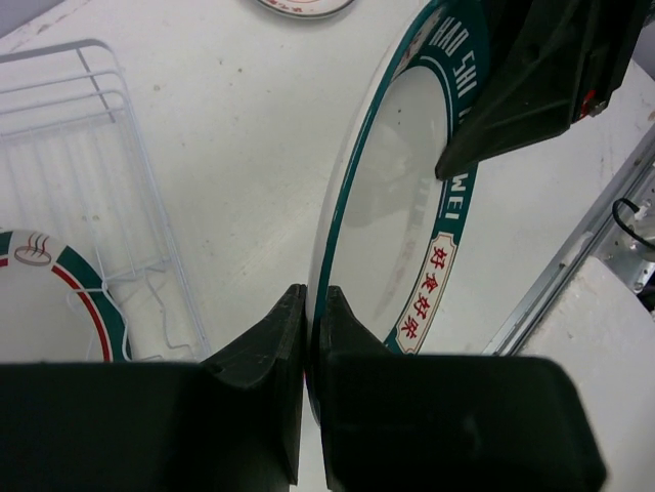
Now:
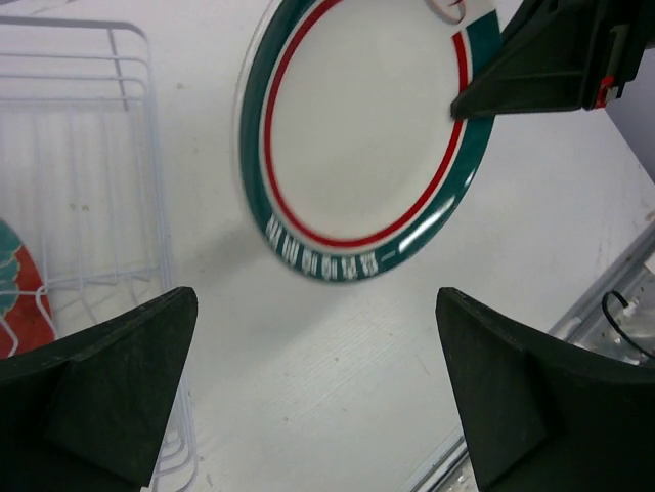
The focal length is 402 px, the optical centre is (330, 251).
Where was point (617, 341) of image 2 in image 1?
[633, 248]
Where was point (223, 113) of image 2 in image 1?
[201, 104]
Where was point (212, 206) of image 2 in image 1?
[208, 193]
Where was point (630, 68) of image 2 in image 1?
moved
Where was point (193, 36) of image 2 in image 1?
[159, 37]
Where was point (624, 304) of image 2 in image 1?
[635, 209]
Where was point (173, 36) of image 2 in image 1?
[140, 41]
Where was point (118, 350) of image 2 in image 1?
on the gripper
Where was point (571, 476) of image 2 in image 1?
on the gripper
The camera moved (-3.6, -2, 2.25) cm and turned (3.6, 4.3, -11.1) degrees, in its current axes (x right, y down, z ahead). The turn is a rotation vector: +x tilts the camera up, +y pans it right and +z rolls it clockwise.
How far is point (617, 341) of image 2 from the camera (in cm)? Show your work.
In image 1: (633, 248)
Lens distortion: small
Without the rotation = (633, 248) rotated by (-3.6, -4.3, 11.1) degrees = (583, 326)
Shift in x = 583 - 617 = -34 px
Pixels from centre = 583 - 330 = 253 px
Depth = (focal length * move right - pixels from centre * move ahead) / shift = (402 * (-3.6) - 253 * 2.25) / (-34) = (-1447.2 - 569.25) / (-34) = -2016.45 / (-34) = 59.3 cm
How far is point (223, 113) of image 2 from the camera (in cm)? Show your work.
In image 1: (201, 104)
Lens distortion: small
Without the rotation = (201, 104) rotated by (-3.6, -4.3, 11.1) degrees = (199, 104)
Shift in x = 199 - 223 = -24 px
Pixels from centre = 199 - 330 = -131 px
Depth = (focal length * move right - pixels from centre * move ahead) / shift = (402 * (-3.6) - (-131) * 2.25) / (-24) = (-1447.2 - (-294.75)) / (-24) = -1152.45 / (-24) = 48.0 cm
